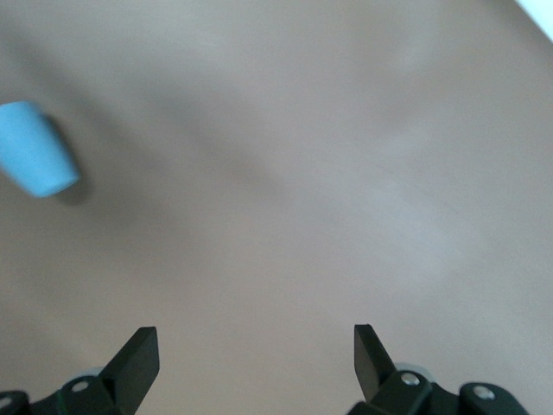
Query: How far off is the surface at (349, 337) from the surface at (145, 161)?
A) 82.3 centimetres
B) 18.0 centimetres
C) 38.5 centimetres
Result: C
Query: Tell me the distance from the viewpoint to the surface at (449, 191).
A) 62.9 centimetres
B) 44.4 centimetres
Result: B
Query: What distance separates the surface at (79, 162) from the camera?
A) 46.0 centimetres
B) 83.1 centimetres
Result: A
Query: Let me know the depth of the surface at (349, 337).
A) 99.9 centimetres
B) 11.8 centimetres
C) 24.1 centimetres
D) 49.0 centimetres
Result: D
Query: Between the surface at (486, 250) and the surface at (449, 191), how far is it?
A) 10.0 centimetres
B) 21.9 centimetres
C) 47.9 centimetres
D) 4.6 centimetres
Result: A
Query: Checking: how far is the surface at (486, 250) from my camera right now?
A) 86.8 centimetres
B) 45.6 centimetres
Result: B
